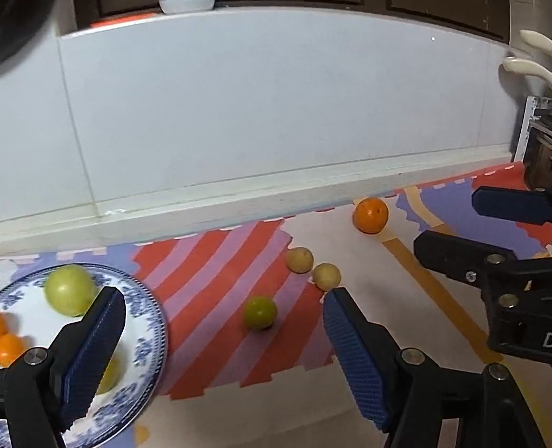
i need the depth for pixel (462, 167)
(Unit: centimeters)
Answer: Its depth is about 47 cm.
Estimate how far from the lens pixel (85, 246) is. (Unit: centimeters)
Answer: It's roughly 33 cm from the lens.
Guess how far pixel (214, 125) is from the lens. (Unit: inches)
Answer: Maybe 13 in.
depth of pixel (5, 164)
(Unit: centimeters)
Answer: Its depth is about 26 cm.
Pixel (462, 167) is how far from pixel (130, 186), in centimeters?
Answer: About 50 cm, straight-line.
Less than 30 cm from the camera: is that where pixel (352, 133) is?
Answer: No
